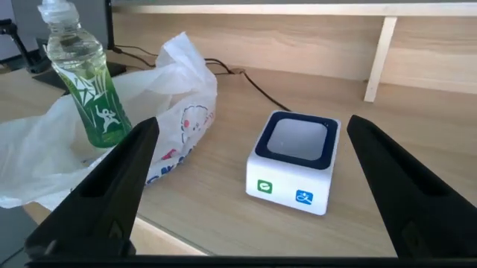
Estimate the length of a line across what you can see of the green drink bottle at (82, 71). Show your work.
Physical span: about 5.8 cm
Opposite edges: (63, 81), (105, 60)
Apparent span = sqrt((105 - 63)^2 + (81 - 60)^2) = 47 px
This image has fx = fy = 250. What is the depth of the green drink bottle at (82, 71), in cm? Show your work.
Depth = focal length * physical span / apparent span = 250 * 5.8 / 47 = 30.9 cm
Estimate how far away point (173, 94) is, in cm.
49.4
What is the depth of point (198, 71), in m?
0.391
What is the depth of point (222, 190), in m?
0.315
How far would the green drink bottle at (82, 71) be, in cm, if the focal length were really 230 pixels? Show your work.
Depth = focal length * physical span / apparent span = 230 * 5.8 / 47 = 28.4 cm
